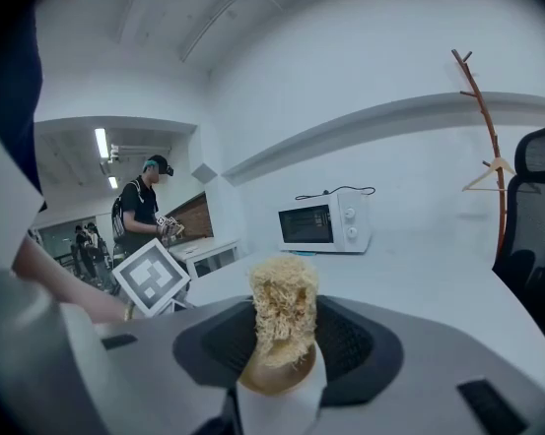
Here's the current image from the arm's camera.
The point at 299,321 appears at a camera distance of 93 mm.
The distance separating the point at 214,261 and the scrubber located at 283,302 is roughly 2100 mm.
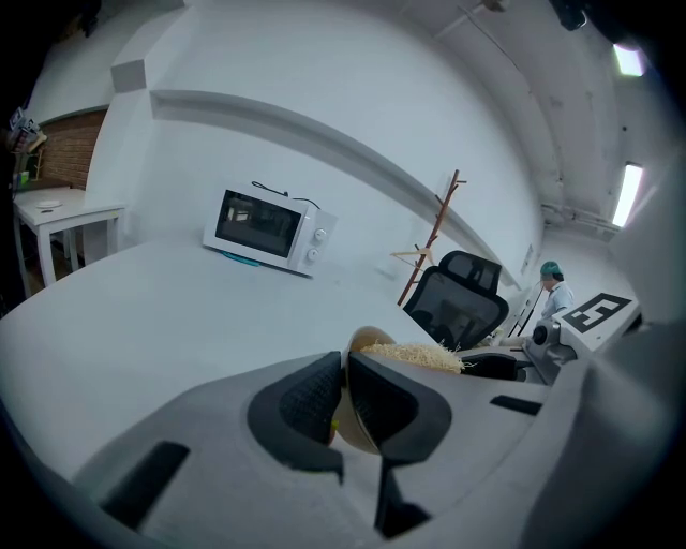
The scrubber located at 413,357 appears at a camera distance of 114 mm.
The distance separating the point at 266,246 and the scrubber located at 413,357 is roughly 540 mm.
